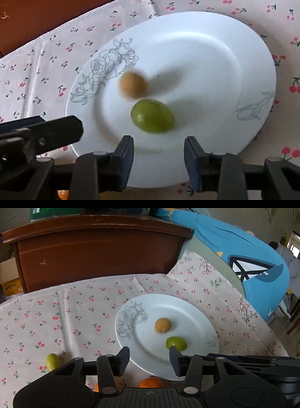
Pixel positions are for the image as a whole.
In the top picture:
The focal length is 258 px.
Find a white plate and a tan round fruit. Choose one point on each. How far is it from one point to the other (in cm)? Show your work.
White plate: at (211, 42), depth ≈ 26.5 cm
Tan round fruit: at (132, 84), depth ≈ 24.4 cm
Difference across the image ≈ 9.2 cm
Depth difference = 26.5 − 24.4 = 2.1 cm
Distance = √(difference across the image² + depth difference²) = √(9.2² + 2.1²) = 9.4 cm
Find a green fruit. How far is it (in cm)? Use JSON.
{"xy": [152, 115], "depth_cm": 20.5}
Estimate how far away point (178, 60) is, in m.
0.268
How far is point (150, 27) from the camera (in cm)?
30.8
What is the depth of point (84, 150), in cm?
21.6
